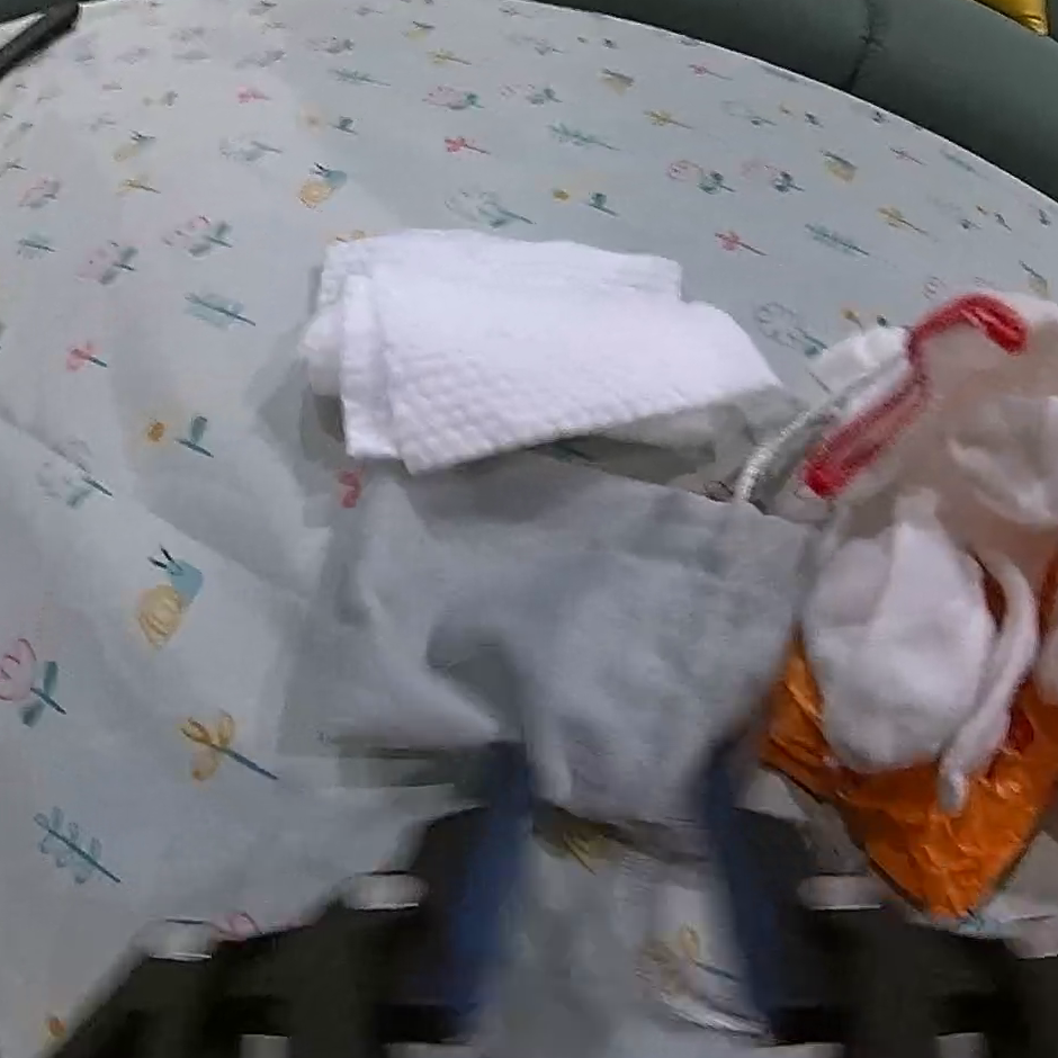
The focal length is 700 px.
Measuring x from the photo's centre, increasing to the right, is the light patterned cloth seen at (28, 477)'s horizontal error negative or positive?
Negative
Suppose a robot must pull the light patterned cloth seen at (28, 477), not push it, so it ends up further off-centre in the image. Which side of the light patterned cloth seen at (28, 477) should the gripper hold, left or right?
Left
